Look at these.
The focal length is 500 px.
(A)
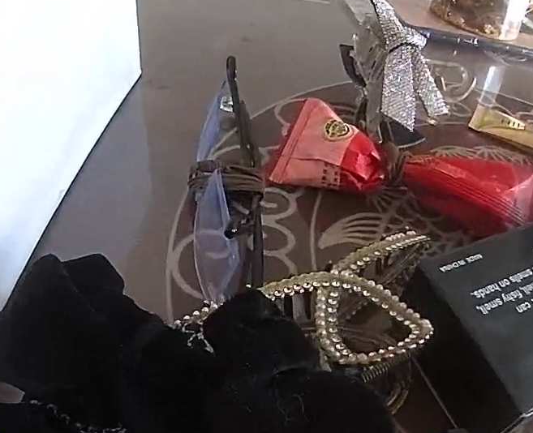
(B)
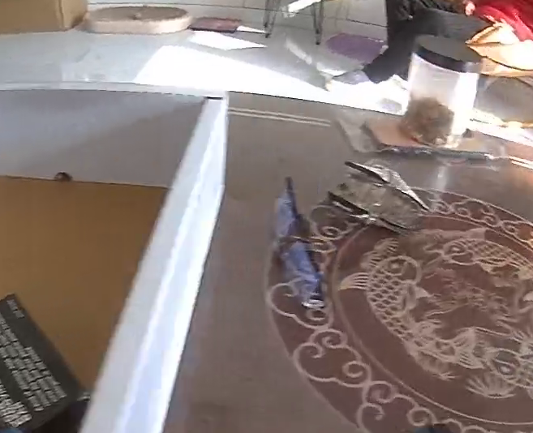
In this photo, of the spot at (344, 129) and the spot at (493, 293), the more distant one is the spot at (344, 129).
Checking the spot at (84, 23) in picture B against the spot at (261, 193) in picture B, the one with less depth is the spot at (261, 193) in picture B.
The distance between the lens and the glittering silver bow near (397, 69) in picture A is 21.9 centimetres.
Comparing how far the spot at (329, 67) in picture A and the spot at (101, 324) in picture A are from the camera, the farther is the spot at (329, 67) in picture A.
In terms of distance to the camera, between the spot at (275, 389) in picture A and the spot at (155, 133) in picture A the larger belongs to the spot at (155, 133) in picture A.
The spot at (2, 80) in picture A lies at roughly 12.8 centimetres from the camera.
